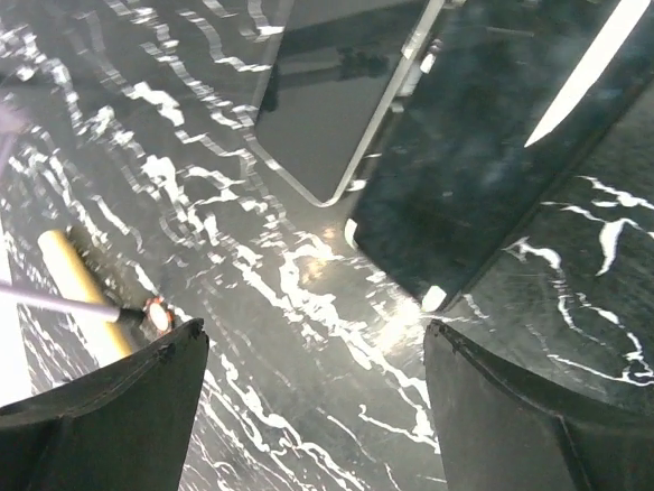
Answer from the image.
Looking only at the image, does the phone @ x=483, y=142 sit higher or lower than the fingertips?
higher
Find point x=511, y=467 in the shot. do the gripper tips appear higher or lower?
higher
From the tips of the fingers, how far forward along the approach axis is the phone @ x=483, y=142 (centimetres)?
~7.8 cm
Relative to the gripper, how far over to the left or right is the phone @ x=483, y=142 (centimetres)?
7.0 cm right
